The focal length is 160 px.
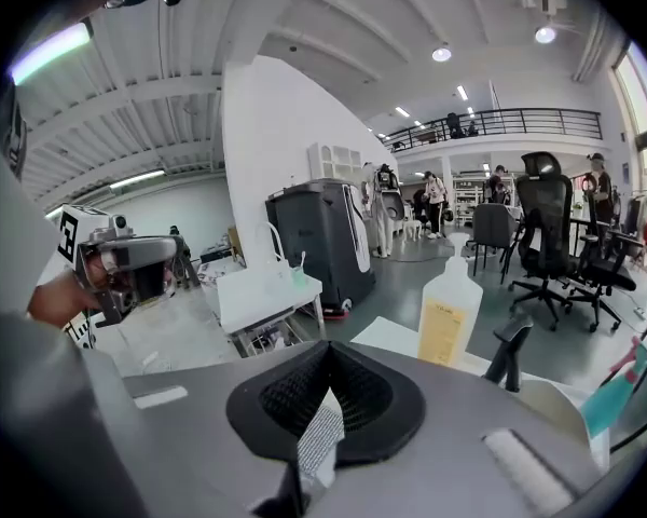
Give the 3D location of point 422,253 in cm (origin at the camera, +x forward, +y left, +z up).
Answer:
(247.7, -166.1, 10.0)

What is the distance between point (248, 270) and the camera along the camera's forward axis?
1200 mm

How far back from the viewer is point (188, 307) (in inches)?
87.83

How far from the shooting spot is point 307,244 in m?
1.18

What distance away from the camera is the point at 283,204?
1.23 metres

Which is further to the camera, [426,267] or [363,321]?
[426,267]

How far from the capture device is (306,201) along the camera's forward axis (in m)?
1.08

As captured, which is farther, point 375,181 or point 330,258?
point 375,181

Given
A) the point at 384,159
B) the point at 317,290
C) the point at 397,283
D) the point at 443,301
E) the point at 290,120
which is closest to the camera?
the point at 443,301

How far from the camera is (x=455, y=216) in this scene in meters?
4.32

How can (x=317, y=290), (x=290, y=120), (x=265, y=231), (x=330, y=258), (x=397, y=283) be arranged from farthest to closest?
(x=290, y=120)
(x=397, y=283)
(x=265, y=231)
(x=330, y=258)
(x=317, y=290)

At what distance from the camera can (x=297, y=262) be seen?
1277 mm

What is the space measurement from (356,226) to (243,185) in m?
0.96

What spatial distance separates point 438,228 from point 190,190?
614.3 centimetres

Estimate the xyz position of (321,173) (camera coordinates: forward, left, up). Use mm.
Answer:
(2263, 31, 1279)

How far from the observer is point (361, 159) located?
9.459ft

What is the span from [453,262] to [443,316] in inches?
3.76

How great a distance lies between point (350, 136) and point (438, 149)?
352.5 centimetres

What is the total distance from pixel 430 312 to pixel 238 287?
0.97 m

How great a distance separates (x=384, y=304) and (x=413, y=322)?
1.019 feet

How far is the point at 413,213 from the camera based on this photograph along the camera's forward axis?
12.505ft

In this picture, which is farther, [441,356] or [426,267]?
[426,267]

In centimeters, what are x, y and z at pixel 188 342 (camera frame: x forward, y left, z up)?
(146.7, 158.3, -96.7)
